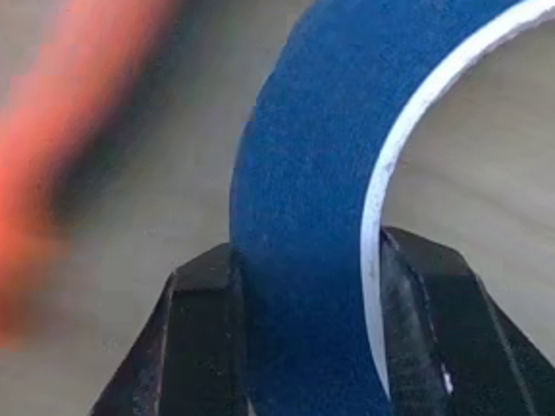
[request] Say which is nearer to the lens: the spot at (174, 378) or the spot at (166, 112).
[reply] The spot at (174, 378)
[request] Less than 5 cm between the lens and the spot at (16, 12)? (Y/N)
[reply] N
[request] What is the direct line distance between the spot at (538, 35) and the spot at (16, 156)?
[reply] Approx. 7.6 cm
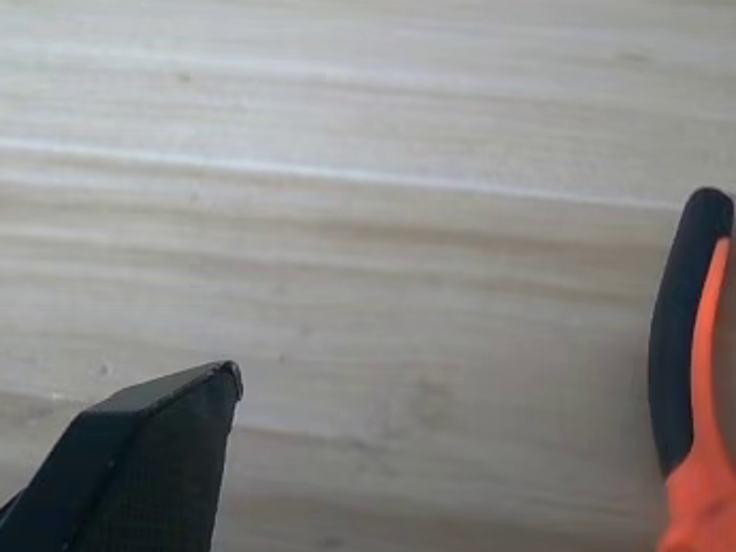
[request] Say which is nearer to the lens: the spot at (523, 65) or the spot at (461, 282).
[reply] The spot at (461, 282)
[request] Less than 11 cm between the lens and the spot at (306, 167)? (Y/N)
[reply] N
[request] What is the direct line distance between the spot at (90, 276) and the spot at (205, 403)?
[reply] Approx. 16.1 cm
